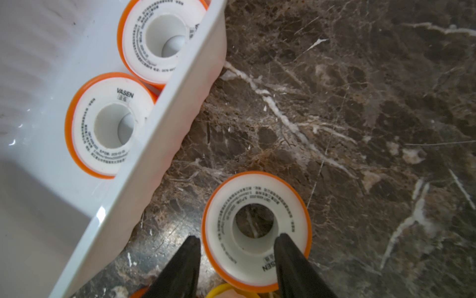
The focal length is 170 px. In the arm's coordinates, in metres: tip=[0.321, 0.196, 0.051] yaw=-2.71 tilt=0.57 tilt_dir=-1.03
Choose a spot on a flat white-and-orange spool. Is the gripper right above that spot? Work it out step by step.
Flat white-and-orange spool: at (257, 199)
Going straight down, the gripper lands at: (241, 220)
Error right in the picture: about 0.011 m
Error up in the picture: about 0.020 m
Picture right, in the arm's axes = (cos(yaw), sin(yaw)) = (cos(-2.71), sin(-2.71)) = (-0.908, -0.418)
Picture up, in the arm's axes = (-sin(yaw), cos(yaw)) = (0.418, -0.908)
Move = error right * picture right + error up * picture up = 0.011 * (-0.908, -0.418) + 0.020 * (0.418, -0.908) = (-0.002, -0.023) m
New position = tip + move = (0.321, 0.196) + (-0.002, -0.023) = (0.319, 0.173) m
Distance to move = sqrt((-0.002)^2 + (-0.023)^2) = 0.023 m
Lined up (within 0.02 m)? 0.023 >= 0.02, so no
